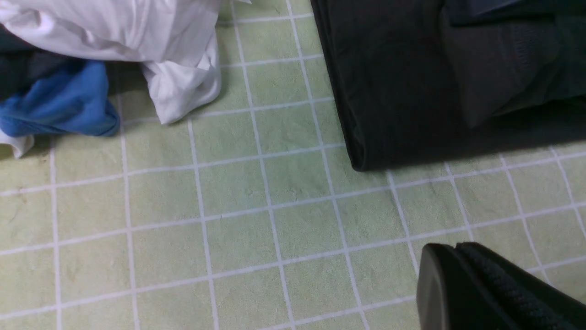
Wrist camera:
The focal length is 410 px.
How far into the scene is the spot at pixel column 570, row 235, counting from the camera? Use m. roughly 0.326 metres
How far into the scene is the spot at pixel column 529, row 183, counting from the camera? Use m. roughly 0.334 metres
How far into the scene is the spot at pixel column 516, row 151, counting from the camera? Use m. roughly 0.341 metres
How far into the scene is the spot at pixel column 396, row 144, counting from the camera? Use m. roughly 0.312 metres
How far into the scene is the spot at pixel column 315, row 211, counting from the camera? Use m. roughly 0.302 metres
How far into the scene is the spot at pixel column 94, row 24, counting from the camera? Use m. roughly 0.253 metres
